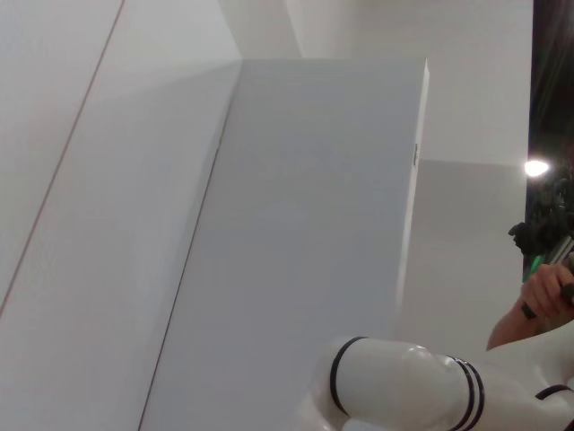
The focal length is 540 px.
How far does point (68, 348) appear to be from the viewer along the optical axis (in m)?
0.716

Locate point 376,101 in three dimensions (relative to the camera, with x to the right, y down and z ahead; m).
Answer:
(0.187, -0.228, 1.075)

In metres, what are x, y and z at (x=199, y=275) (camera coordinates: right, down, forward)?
(-0.148, 0.104, 0.994)

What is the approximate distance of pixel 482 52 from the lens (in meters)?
2.250

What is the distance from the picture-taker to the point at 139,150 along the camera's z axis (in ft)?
2.748

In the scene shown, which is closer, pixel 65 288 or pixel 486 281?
pixel 65 288

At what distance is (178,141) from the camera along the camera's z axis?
0.955 metres

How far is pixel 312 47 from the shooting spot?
1.881m

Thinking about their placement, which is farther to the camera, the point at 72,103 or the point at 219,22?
the point at 219,22

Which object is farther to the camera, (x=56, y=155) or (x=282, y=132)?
(x=282, y=132)

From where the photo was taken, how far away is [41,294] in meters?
0.660

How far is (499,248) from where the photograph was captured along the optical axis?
1.892 meters

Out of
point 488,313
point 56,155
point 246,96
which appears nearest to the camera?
point 56,155

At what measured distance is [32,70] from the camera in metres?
0.620

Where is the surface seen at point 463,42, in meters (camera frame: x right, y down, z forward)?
(0.756, -0.729, 2.290)

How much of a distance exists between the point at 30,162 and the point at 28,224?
7.1 cm

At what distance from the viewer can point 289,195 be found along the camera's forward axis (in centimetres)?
102.5

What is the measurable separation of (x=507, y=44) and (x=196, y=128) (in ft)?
5.642

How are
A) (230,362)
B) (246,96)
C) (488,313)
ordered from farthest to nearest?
1. (488,313)
2. (246,96)
3. (230,362)

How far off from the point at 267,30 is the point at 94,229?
87.8 cm

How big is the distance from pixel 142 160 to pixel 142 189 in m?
0.046

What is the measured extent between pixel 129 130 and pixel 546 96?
4099mm

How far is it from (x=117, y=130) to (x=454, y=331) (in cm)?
138.8
